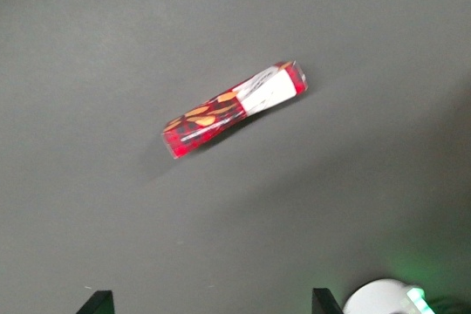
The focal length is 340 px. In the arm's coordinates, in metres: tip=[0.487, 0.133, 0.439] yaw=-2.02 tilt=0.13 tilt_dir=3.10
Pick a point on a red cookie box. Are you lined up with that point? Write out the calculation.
Red cookie box: at (235, 108)
Going straight down, the gripper lands at: (213, 142)
Offset right in the picture ≈ 0.031 m
Offset up in the picture ≈ 0.064 m
Picture right, in the arm's axes = (cos(yaw), sin(yaw)) = (cos(-2.02), sin(-2.02)) = (-0.434, -0.901)
Picture up, in the arm's axes = (-sin(yaw), cos(yaw)) = (0.901, -0.434)
Move = offset right · picture right + offset up · picture up = 0.031 · (-0.434, -0.901) + 0.064 · (0.901, -0.434) = (0.044, -0.056) m
Goal = tip + move = (0.487, 0.133) + (0.044, -0.056) = (0.531, 0.077) m
Length of the move = √(0.044² + (-0.056)²) = 0.071 m
Lined up (within 0.02 m)? 0.071 ≥ 0.02, so no
